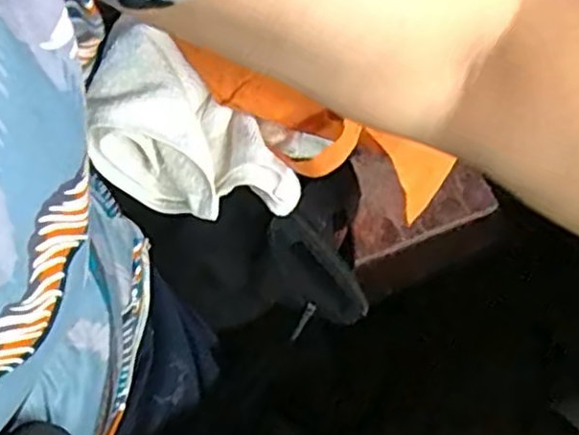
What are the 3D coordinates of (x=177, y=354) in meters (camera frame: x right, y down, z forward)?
(-0.080, 0.098, 0.490)

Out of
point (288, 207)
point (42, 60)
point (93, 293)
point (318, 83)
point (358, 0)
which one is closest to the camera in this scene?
point (42, 60)

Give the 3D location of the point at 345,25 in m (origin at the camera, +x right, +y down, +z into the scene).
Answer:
(0.018, -0.064, 0.241)

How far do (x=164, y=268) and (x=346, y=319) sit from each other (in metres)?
0.140

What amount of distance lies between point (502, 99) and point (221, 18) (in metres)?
0.119

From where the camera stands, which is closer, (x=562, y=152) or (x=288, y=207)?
(x=562, y=152)

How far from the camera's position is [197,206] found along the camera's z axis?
1.546 ft

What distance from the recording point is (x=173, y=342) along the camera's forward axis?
1.613ft

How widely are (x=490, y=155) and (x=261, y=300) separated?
0.246 meters

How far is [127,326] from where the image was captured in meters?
0.463

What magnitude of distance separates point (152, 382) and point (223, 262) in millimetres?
99

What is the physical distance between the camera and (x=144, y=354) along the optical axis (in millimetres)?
479

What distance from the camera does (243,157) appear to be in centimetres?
46.1

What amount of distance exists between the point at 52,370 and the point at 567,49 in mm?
299

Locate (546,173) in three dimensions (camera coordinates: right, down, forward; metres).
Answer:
(0.103, -0.018, 0.301)

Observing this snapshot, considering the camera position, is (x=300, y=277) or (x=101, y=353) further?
(x=300, y=277)

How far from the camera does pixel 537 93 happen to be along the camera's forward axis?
286mm

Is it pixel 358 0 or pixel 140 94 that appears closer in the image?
pixel 358 0

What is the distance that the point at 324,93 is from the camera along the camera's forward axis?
294mm

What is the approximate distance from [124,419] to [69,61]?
31.1 cm

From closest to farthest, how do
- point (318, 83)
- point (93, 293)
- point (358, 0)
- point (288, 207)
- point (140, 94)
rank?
point (358, 0) < point (318, 83) < point (93, 293) < point (140, 94) < point (288, 207)

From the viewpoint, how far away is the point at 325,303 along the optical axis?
1.696ft

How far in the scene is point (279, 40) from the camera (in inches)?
9.92
